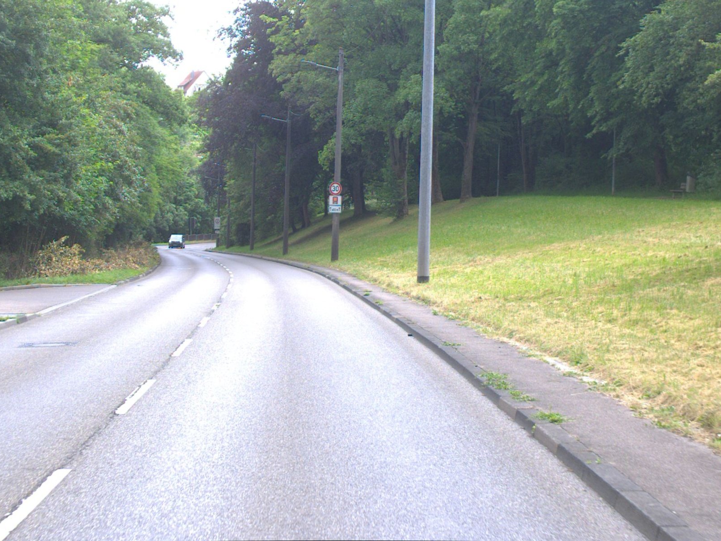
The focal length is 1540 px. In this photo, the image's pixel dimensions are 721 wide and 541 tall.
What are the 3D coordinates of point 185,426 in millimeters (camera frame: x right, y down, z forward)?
(-1401, 1243, 12375)

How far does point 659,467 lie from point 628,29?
202 feet

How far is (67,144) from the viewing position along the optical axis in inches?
1801

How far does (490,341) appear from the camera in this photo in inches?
809

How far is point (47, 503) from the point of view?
28.6ft

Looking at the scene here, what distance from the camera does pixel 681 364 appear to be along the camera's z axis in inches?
599

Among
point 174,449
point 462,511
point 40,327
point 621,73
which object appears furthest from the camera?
point 621,73

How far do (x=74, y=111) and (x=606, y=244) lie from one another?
17358 millimetres

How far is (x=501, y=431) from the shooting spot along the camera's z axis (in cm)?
1220

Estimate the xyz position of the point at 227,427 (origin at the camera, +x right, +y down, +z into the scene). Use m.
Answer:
(-1.08, 1.26, 12.53)

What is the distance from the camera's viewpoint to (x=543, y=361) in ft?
57.1

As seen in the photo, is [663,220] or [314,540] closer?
[314,540]

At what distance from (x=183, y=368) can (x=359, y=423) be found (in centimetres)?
524

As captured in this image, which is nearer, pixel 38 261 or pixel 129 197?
pixel 38 261

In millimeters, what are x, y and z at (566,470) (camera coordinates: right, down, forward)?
(1351, 1307, 10172)

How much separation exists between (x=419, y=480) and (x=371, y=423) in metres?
3.01

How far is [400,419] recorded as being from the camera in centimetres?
1296

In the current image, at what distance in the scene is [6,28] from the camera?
4465 cm

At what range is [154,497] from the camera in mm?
9137

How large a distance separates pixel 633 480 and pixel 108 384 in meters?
7.65

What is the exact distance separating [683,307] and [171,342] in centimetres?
718

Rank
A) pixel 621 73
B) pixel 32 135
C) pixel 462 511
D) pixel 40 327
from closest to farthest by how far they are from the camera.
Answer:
pixel 462 511 < pixel 40 327 < pixel 32 135 < pixel 621 73

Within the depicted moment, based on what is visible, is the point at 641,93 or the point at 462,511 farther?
the point at 641,93
